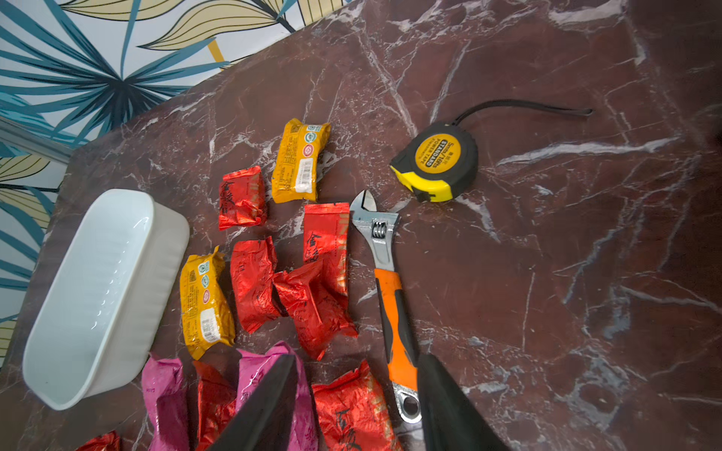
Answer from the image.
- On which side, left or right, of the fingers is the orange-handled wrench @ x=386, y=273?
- right
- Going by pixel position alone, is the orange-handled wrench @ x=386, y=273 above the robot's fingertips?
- yep
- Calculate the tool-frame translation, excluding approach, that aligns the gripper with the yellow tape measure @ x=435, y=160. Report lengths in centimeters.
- 7.4 cm right, 3.0 cm up
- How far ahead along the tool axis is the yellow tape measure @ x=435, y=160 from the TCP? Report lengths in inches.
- 6.9 in
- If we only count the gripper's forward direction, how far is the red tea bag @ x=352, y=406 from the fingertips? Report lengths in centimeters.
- 6.4 cm
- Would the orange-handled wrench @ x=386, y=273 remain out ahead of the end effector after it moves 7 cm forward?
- yep
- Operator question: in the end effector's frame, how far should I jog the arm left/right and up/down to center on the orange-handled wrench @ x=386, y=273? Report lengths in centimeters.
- 3.0 cm right, 6.5 cm down
